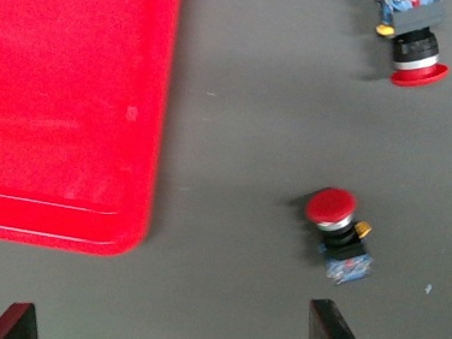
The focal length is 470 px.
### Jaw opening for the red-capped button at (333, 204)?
Approximately 3.7 cm

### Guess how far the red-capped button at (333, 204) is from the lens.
Approximately 37.1 cm

